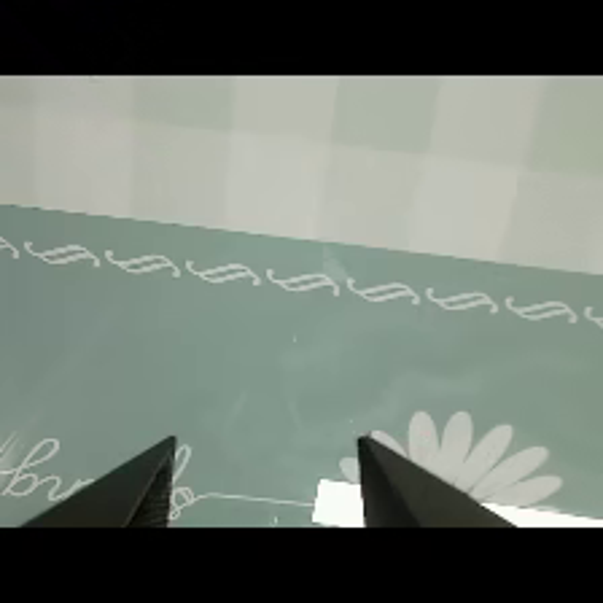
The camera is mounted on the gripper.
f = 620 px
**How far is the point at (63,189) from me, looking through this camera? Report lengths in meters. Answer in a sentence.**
The point at (63,189) appears at a camera distance of 0.261 m.

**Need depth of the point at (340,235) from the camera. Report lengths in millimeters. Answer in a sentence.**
The distance between the lens and the point at (340,235) is 265 mm.

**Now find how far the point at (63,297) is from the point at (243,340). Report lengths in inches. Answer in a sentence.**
The segment joining the point at (243,340) and the point at (63,297) has a length of 3.3 in.

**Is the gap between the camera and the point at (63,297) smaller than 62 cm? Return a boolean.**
true

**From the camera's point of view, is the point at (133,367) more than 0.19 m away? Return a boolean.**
true

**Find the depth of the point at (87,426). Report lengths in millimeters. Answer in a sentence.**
In camera coordinates, the point at (87,426) has a depth of 300 mm.

